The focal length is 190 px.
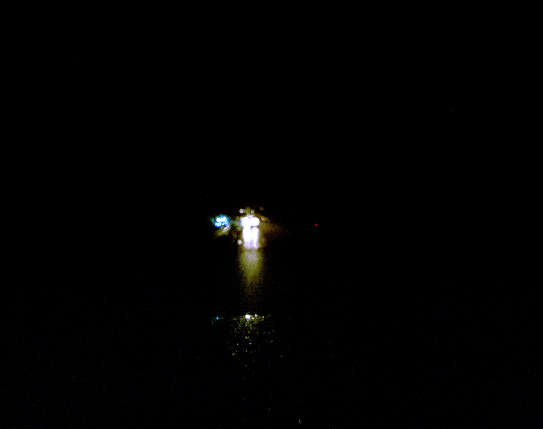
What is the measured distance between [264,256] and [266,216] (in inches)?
1405

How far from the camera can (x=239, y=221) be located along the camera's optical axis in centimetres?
5248

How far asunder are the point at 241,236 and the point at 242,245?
16.0 feet

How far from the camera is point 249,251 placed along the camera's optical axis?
9152mm

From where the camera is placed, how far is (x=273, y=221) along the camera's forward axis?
43.8 meters

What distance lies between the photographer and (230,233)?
17786 mm

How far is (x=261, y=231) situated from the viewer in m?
19.7

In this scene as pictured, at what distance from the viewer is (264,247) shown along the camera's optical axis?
10.2m

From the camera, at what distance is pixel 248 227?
28.0 m

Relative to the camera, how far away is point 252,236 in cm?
1531

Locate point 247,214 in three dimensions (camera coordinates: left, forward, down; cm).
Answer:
(795, 5970, -66)

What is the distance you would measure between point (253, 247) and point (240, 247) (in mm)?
671

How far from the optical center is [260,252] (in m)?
8.82

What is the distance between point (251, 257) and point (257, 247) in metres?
2.11

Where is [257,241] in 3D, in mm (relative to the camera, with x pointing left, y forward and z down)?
(996, 12530, 1616)

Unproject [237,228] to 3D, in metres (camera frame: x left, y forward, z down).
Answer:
(4.67, 25.57, 1.57)
